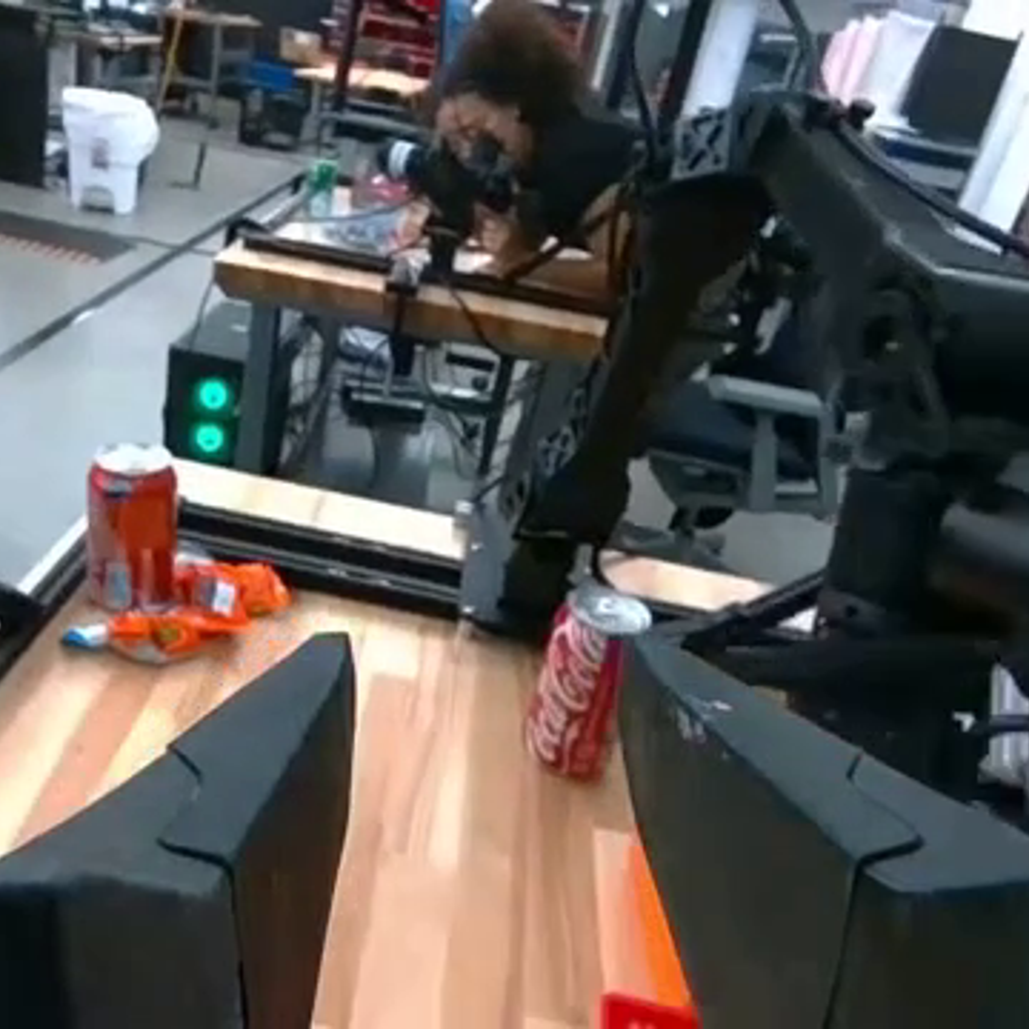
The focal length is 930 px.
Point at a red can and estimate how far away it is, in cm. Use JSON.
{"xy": [607, 615], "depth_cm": 60.3}
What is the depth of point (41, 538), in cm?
234.8
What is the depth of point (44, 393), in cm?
311.0
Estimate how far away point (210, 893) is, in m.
0.05
